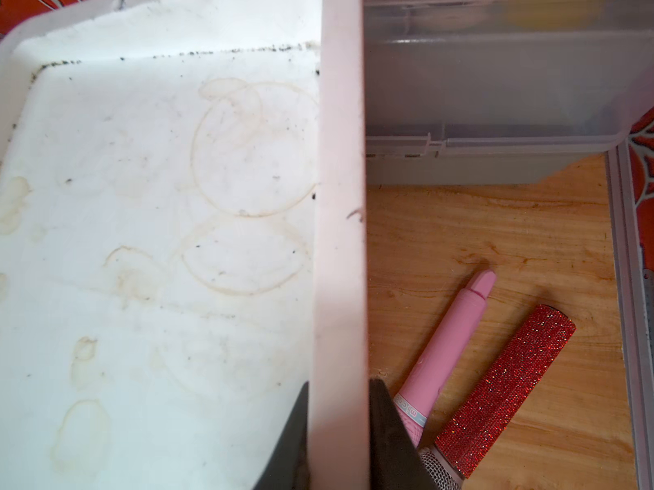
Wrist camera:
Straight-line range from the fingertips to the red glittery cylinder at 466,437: 25 cm.
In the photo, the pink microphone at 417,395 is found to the right of the gripper.
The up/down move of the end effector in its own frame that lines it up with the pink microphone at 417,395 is 17 cm down.
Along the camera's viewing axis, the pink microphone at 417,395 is 28 cm out.
